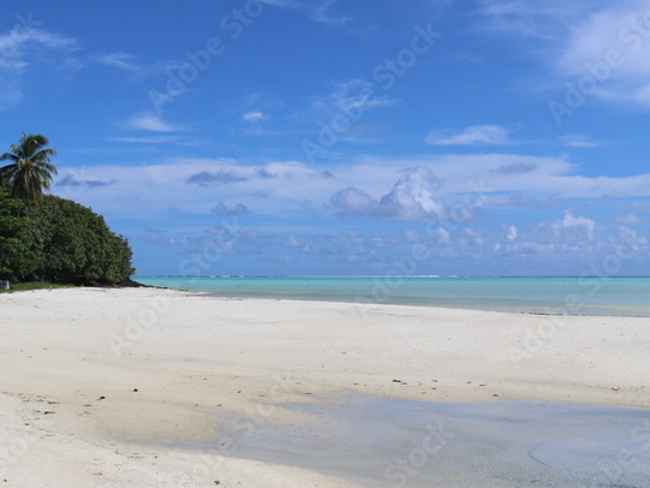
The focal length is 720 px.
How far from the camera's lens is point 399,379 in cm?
1629

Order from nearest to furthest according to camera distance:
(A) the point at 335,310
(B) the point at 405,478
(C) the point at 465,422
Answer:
(B) the point at 405,478
(C) the point at 465,422
(A) the point at 335,310

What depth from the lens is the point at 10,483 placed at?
6.96 metres

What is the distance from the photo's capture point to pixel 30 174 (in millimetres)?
67075

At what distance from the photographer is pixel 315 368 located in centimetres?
1745

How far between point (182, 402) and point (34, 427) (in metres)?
3.18

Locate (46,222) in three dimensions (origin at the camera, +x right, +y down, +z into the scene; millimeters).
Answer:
(-23369, -1727, 59726)

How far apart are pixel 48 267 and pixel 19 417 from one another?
53.6m

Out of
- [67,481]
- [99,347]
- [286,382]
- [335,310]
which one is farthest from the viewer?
[335,310]

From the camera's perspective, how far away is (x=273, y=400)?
13462 millimetres

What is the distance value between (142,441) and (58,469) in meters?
2.20

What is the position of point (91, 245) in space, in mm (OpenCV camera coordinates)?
(-21674, 208, 66317)

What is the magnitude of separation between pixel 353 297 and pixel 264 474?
5706 cm

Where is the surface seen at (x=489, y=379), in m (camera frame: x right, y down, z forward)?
(3.69, 3.06, 16.38)

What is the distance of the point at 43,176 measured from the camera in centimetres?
6787

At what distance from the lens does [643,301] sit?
58.4 meters

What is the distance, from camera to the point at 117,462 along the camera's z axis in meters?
8.35

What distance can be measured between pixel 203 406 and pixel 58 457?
4.42 m

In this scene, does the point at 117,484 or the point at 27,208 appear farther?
the point at 27,208

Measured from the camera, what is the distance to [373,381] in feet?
52.3

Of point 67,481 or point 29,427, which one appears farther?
point 29,427

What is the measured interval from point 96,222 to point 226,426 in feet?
222
